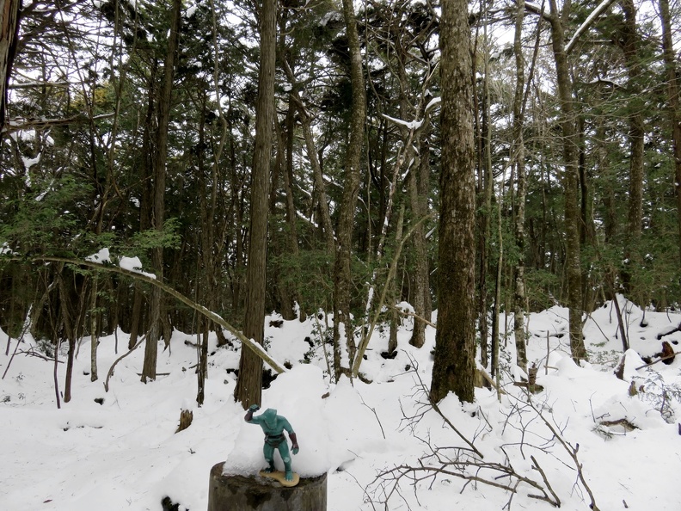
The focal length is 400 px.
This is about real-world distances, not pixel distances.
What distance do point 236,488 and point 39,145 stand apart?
12499 millimetres

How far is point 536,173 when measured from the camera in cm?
1920

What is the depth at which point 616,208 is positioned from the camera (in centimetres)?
1955

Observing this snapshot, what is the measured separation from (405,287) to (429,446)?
2113cm

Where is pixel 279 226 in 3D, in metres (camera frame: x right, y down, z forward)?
(-2.45, -1.15, 16.05)

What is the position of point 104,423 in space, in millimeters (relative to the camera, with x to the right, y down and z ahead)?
(-5831, 4153, 9945)

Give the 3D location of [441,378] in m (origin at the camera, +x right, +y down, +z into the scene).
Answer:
(1.19, 1.44, 4.74)

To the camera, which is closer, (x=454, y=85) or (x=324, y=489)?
(x=324, y=489)

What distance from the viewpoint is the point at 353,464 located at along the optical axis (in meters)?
4.17

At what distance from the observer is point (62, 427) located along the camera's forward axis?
9.24 meters

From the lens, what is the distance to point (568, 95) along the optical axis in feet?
34.7

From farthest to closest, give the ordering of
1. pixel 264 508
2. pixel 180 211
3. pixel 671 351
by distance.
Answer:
pixel 180 211 → pixel 671 351 → pixel 264 508

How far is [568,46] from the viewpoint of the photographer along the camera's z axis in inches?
419

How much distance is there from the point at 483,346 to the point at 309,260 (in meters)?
4.82

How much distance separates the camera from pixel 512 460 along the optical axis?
371 cm

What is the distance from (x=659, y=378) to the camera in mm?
5180

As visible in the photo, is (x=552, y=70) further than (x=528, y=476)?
Yes

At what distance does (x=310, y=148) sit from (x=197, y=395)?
7705 mm

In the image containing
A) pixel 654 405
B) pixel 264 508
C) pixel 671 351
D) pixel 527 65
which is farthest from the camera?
pixel 527 65

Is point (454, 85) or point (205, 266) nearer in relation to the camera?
point (454, 85)

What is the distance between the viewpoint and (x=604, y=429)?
432cm

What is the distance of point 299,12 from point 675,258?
1317 cm

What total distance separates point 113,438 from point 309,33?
1152 centimetres
